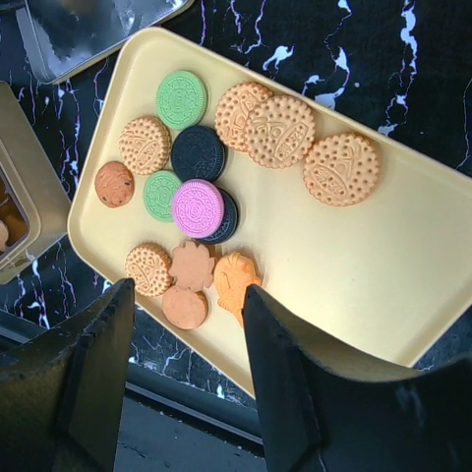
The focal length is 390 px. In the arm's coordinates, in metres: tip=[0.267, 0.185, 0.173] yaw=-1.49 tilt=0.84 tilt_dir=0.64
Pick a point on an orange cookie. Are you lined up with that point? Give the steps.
Orange cookie: pixel (341, 166)
Spot straight below the gripper: (296, 231)
Error right in the picture ≈ 0.030 m
Error up in the picture ≈ 0.047 m
Picture right, in the arm's axes = (cos(yaw), sin(yaw)) = (cos(-1.49), sin(-1.49)) = (0.081, -0.997)
Picture up, in the arm's axes = (-sin(yaw), cos(yaw)) = (0.997, 0.081)
Move = error right × picture right + error up × picture up = 0.030 × (0.081, -0.997) + 0.047 × (0.997, 0.081) = (0.049, -0.026) m
New position = tip + move = (0.267, 0.185) + (0.049, -0.026) = (0.316, 0.159) m
Distance to move = √(0.049² + (-0.026)²) = 0.055 m
Lined up (within 0.02 m)? 0.055 ≥ 0.02, so no
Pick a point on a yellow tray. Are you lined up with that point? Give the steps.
Yellow tray: pixel (383, 270)
Spot straight below the gripper: (296, 231)
Error right in the picture ≈ 0.058 m
Error up in the picture ≈ -0.022 m
Picture right, in the arm's axes = (cos(yaw), sin(yaw)) = (cos(-1.49), sin(-1.49)) = (0.081, -0.997)
Picture up, in the arm's axes = (-sin(yaw), cos(yaw)) = (0.997, 0.081)
Move = error right × picture right + error up × picture up = 0.058 × (0.081, -0.997) + (-0.022) × (0.997, 0.081) = (-0.017, -0.060) m
New position = tip + move = (0.267, 0.185) + (-0.017, -0.060) = (0.250, 0.125) m
Distance to move = √((-0.017)² + (-0.060)²) = 0.062 m
Lined up (within 0.02 m)? 0.062 ≥ 0.02, so no
